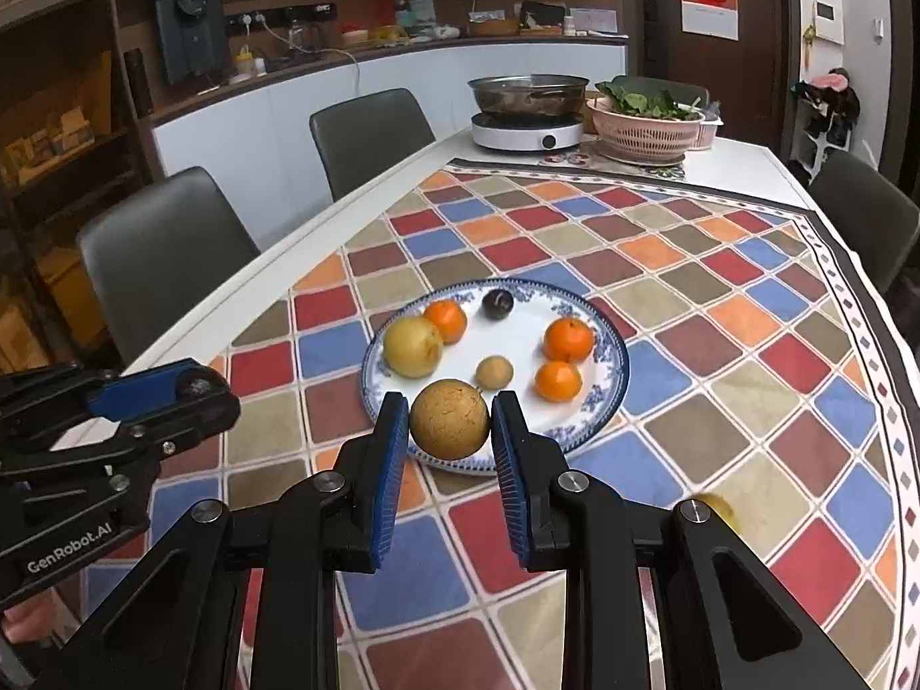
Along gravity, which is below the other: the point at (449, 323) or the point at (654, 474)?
the point at (654, 474)

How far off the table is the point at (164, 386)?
about 5.8 inches

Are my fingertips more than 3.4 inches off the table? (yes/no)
yes

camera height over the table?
about 9.9 inches

